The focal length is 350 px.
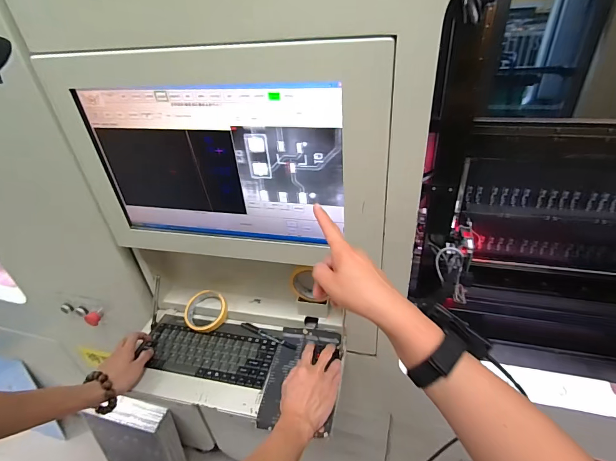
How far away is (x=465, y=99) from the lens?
63.9 centimetres

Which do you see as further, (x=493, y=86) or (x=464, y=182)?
(x=493, y=86)

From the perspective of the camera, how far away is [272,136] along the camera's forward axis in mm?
488

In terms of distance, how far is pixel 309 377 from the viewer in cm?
57.3

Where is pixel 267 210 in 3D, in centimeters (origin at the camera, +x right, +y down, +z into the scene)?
(-6.6, -3.2, 56.7)

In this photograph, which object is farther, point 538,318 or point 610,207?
point 538,318

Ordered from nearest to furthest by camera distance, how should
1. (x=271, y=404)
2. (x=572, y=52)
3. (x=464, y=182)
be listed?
(x=271, y=404) → (x=464, y=182) → (x=572, y=52)

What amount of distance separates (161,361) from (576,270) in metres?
1.000

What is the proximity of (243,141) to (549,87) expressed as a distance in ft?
6.643

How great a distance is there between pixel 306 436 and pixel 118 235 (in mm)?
492

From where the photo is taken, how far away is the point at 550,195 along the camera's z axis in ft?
2.578

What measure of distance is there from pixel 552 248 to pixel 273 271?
0.687 metres

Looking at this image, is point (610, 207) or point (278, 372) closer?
point (278, 372)

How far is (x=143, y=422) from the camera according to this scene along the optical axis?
1.062 metres

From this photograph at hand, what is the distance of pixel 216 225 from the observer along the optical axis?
2.027ft

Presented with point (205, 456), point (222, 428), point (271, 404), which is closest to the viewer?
point (271, 404)

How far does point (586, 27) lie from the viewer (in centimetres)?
139.0

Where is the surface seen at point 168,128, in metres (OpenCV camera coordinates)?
(-0.206, -0.152, 0.515)

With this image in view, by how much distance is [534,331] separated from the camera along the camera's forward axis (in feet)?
3.330

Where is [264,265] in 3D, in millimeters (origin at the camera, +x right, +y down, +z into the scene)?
(-100, 79, 798)

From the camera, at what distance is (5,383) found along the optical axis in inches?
53.12

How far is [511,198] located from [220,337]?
0.727m

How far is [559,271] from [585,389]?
1.078 feet
